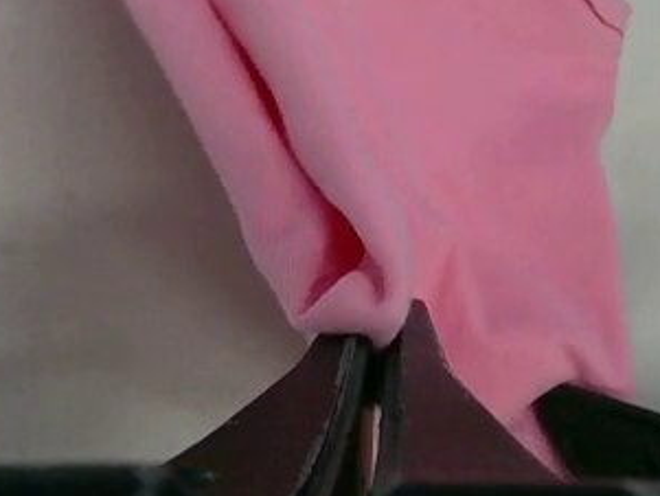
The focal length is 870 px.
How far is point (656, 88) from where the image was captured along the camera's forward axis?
0.380 metres

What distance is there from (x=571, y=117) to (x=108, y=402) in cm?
18.4

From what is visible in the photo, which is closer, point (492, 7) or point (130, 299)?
point (130, 299)

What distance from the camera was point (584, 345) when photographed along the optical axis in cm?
26.5

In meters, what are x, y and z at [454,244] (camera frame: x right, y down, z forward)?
(0.038, -0.001, 0.259)

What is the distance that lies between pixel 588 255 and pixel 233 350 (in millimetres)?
124

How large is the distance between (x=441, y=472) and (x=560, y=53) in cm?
26.0

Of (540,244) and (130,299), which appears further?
(540,244)

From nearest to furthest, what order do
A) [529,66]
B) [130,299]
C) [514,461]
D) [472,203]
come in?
[514,461]
[130,299]
[472,203]
[529,66]

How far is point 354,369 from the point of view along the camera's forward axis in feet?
0.356

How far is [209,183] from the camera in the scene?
25.4cm

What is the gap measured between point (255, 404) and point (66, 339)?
0.485 ft

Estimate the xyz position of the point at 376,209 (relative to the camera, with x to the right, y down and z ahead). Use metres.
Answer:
(0.009, -0.008, 0.171)

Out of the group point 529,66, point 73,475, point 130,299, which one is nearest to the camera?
point 73,475

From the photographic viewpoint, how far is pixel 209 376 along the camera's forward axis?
257mm

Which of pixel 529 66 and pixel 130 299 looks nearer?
pixel 130 299

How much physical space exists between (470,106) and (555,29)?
5.7cm

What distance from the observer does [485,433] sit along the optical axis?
0.286 ft

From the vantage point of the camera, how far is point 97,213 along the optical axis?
0.235 metres

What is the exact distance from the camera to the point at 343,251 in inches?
6.87

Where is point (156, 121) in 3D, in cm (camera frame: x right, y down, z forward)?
(-4.7, -3.5, 24.3)

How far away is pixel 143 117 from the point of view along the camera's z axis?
241mm

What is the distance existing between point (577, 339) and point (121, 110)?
15.1cm
